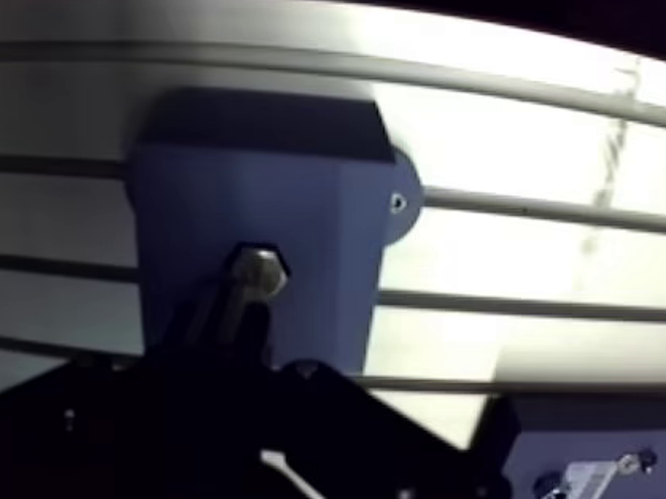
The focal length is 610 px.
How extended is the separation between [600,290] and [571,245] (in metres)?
0.031

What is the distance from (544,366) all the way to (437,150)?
0.427ft

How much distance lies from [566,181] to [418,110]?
0.072 metres

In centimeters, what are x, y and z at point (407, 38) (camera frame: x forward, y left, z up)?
(21.6, -2.8, 7.8)

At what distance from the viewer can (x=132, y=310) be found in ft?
0.891

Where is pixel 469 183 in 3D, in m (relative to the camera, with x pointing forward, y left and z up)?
(0.243, -0.055, 0.027)

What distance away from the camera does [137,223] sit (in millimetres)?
172

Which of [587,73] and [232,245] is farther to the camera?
[587,73]

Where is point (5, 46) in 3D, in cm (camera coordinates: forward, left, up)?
(21.7, 13.6, 8.4)

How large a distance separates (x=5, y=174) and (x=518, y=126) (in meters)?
0.218

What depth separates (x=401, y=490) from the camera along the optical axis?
9.6 centimetres

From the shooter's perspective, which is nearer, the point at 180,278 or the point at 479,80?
the point at 180,278

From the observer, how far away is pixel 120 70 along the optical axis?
22.0 cm

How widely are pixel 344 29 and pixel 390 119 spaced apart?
0.130ft

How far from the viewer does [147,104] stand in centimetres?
22.6

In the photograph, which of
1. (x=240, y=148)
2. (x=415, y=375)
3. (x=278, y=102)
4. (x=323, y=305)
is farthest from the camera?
(x=415, y=375)

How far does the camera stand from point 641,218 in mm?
256

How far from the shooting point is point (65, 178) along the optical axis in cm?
24.0

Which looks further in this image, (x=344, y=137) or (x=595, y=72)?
(x=595, y=72)

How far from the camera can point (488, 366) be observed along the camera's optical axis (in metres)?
0.290

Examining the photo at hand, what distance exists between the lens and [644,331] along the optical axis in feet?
0.929

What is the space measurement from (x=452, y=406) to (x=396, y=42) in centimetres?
18.4

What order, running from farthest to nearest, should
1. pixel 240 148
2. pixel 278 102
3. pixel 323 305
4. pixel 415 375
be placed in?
pixel 415 375 > pixel 278 102 > pixel 323 305 > pixel 240 148
